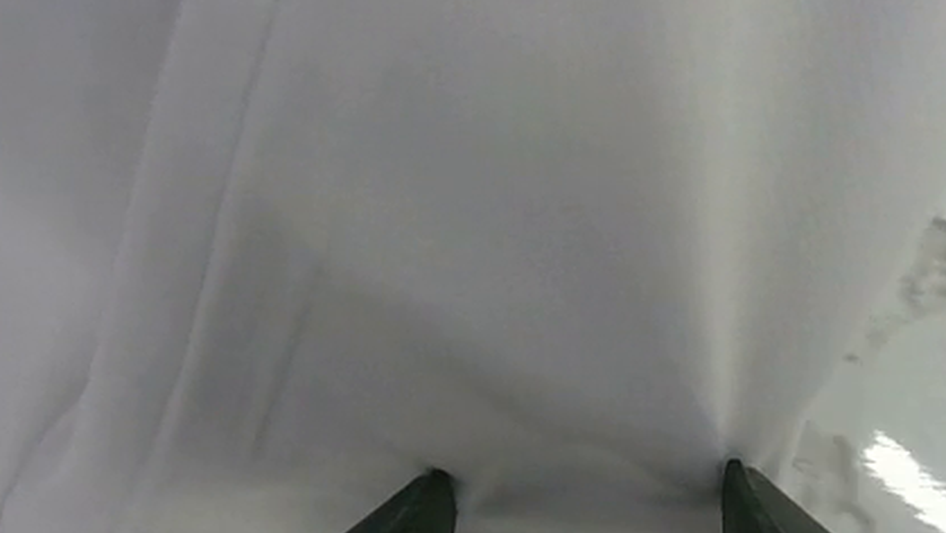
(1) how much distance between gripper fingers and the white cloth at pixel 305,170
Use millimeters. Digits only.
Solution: 67
